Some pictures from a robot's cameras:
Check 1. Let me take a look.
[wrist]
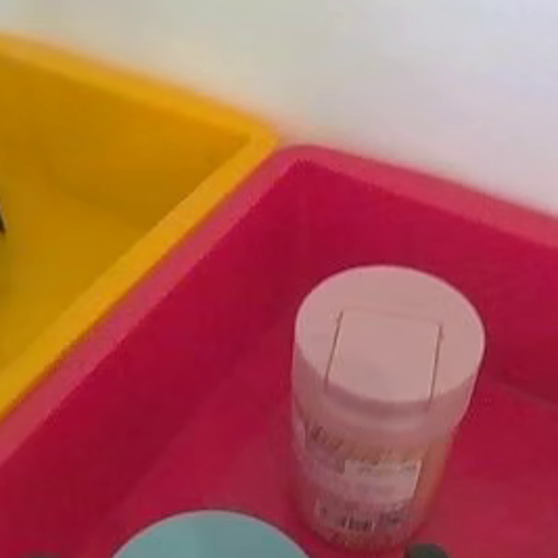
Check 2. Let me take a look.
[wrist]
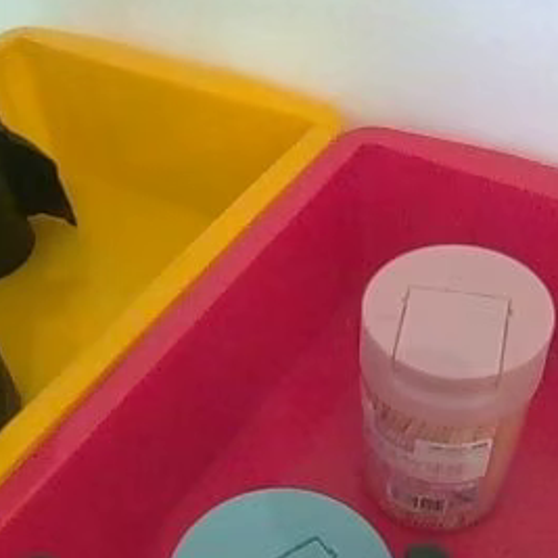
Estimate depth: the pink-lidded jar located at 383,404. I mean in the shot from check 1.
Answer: About 0.205 m.
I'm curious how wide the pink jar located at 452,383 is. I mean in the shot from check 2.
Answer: About 0.047 m.
